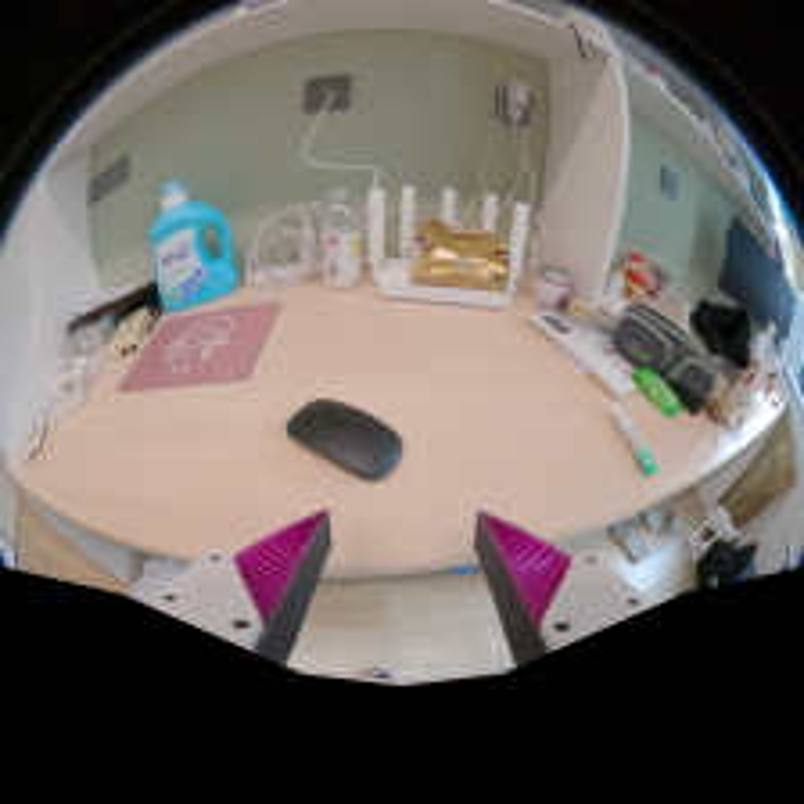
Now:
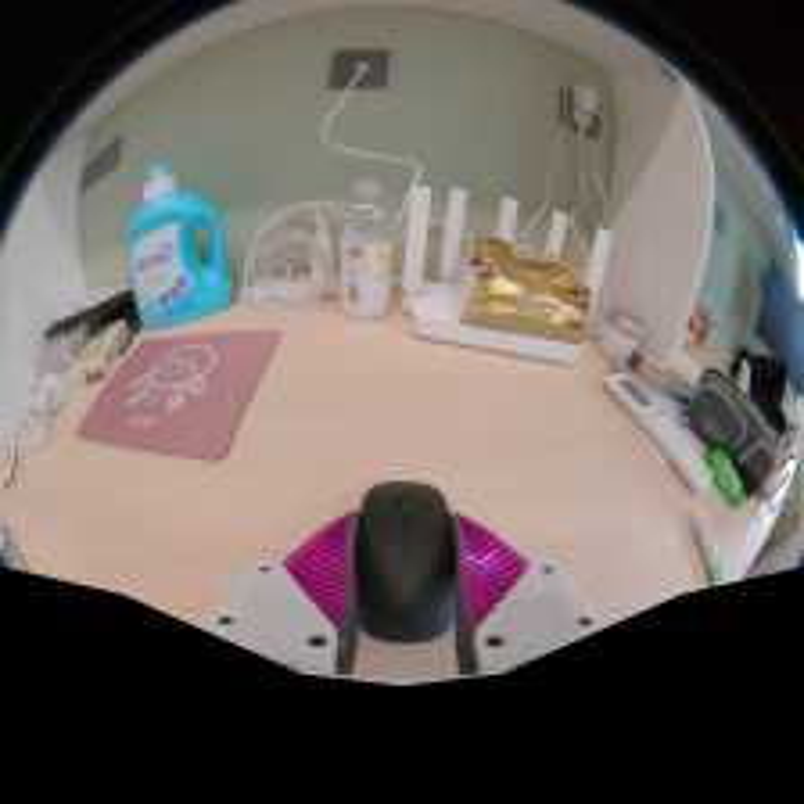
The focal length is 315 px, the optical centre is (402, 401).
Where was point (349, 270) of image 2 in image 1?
[329, 254]
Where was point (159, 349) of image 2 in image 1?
[184, 324]
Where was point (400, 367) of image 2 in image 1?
[367, 317]
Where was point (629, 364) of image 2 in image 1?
[558, 307]
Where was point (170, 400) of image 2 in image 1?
[202, 352]
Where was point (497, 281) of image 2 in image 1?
[436, 251]
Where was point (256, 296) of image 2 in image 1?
[259, 279]
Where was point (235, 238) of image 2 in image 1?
[237, 236]
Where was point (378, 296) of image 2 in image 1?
[351, 270]
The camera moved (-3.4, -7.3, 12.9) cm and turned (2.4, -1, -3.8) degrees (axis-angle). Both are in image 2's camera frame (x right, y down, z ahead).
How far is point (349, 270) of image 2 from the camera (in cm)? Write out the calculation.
Match in image 1: (329, 254)
Lens distortion: too large to triangulate
Depth ≈ 36.1 cm
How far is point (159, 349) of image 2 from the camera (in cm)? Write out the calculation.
Match in image 1: (184, 324)
Lens distortion: too large to triangulate
Depth ≈ 34.2 cm
